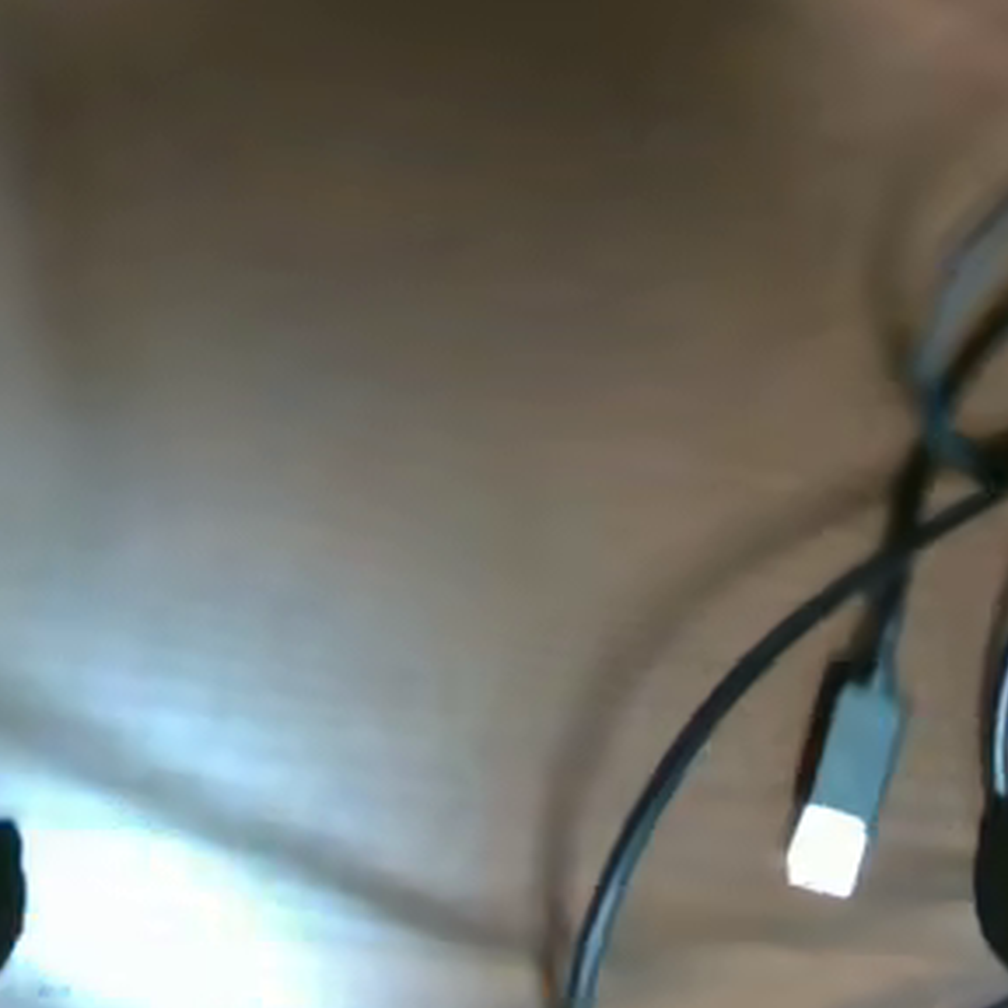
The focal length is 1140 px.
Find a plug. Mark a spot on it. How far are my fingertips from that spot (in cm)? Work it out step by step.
Where the fingertips would meet: at (486, 855), depth ≈ 9.5 cm
Plug: at (862, 719), depth ≈ 22.5 cm
Ahead = object depth − fingertip depth = 22.5 − 9.5 = 13.0 cm
Right of the fingertips ≈ 7.3 cm
Down from the fingertips ≈ 1.9 cm
Total distance = √(ahead² + right² + down²) = √(13.0² + 7.3² + 1.9²) = 15.0 cm
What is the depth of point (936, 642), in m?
0.229
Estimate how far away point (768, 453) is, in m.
0.214
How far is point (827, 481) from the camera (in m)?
0.218
